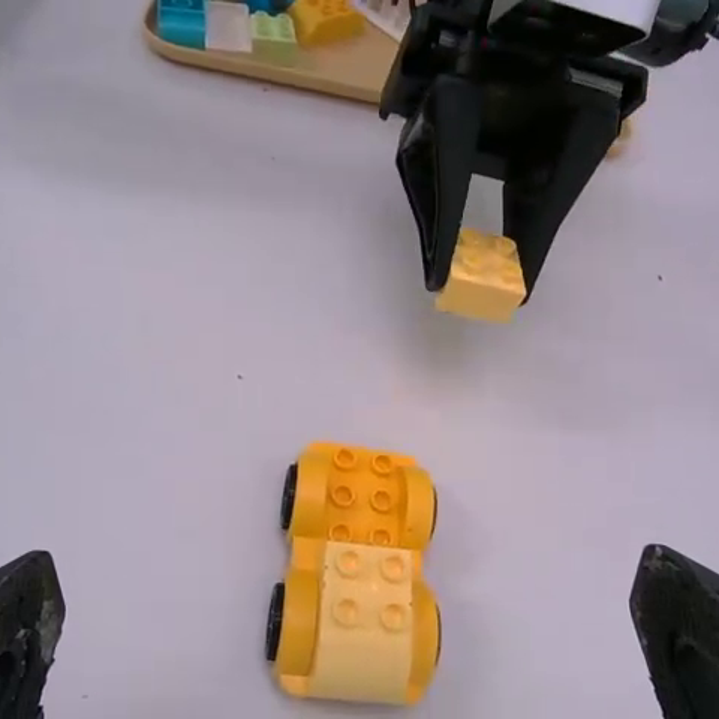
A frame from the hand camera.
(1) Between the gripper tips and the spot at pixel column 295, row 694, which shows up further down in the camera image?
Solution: In the camera image, the spot at pixel column 295, row 694 appears further down.
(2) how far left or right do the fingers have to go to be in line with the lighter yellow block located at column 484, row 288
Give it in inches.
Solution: Just about 2.1 inches right.
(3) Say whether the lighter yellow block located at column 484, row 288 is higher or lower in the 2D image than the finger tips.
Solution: The lighter yellow block located at column 484, row 288 is higher in the 2D image.
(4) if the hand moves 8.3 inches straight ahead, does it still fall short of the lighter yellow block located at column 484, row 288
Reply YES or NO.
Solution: NO
